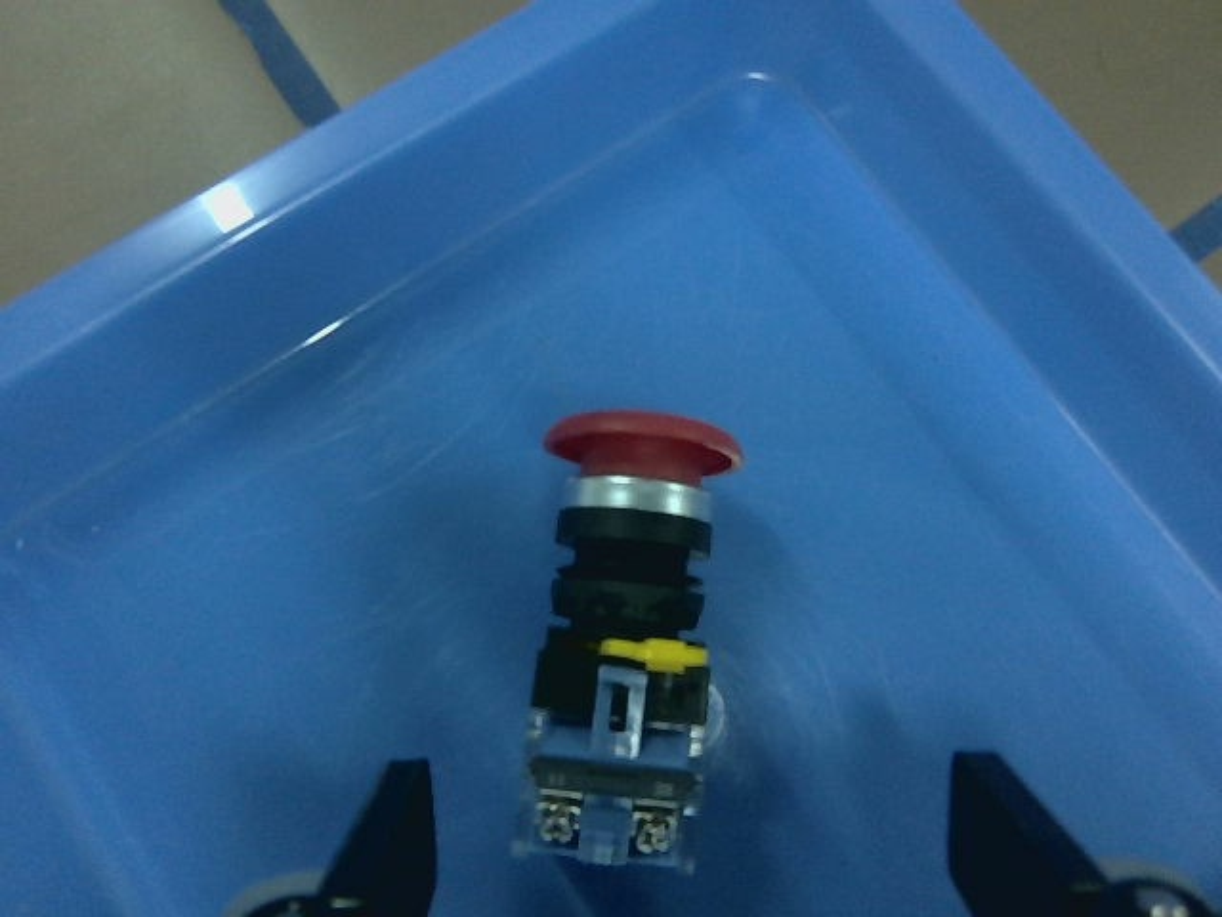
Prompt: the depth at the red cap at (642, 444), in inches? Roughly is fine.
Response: 6in.

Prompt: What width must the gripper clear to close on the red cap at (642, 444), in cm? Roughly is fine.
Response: 1cm.

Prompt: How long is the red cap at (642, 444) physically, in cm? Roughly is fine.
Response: 4cm.

